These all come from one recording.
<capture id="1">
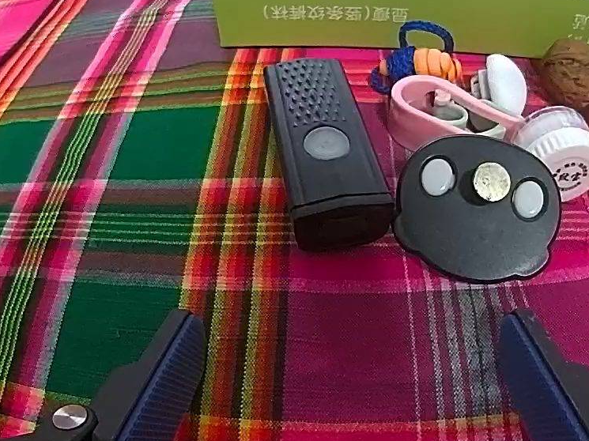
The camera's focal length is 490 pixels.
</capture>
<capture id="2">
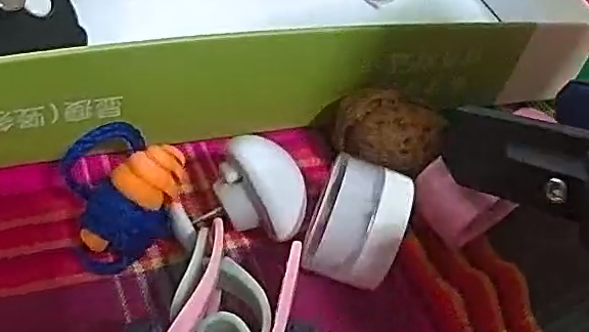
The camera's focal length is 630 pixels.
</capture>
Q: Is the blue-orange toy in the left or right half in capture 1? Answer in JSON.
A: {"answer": "right"}
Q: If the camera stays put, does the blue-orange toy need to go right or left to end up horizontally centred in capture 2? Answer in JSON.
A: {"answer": "right"}
